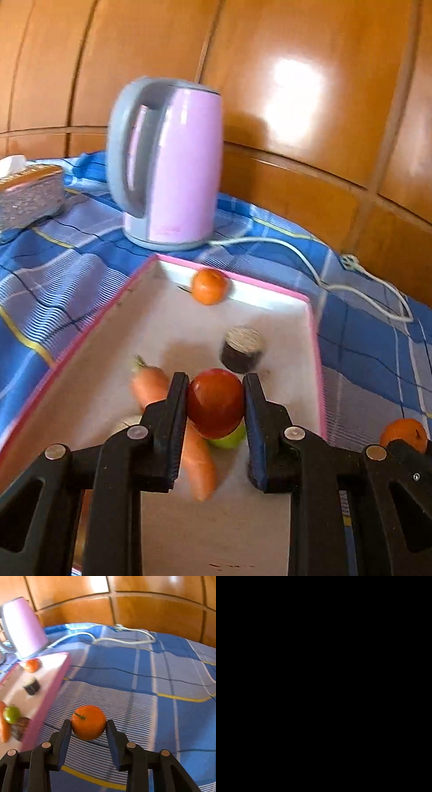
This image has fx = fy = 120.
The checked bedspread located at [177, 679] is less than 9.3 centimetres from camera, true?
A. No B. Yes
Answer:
A. No
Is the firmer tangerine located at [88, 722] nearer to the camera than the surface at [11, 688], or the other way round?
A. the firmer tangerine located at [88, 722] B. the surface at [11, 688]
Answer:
A. the firmer tangerine located at [88, 722]
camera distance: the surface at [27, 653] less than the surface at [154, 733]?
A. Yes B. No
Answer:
B. No
